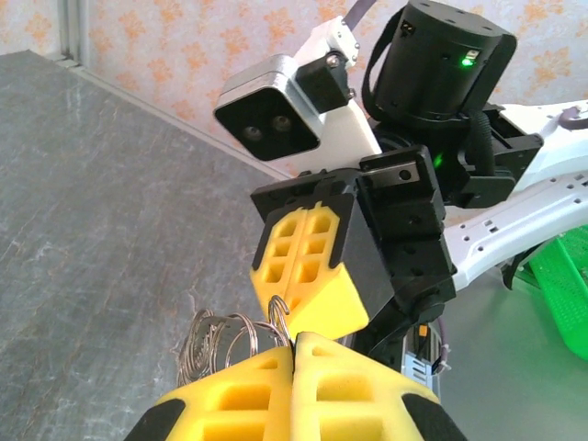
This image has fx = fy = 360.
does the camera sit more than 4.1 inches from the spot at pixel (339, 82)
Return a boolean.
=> true
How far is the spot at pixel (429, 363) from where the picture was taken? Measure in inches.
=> Looks like 19.7 inches.
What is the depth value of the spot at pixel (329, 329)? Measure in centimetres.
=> Its depth is about 15.0 centimetres.
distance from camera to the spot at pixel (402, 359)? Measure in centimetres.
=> Roughly 48.3 centimetres.
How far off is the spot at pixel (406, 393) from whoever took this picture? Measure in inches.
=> It's 2.4 inches away.
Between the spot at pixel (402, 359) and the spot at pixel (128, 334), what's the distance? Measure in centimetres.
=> 34.5 centimetres or so.
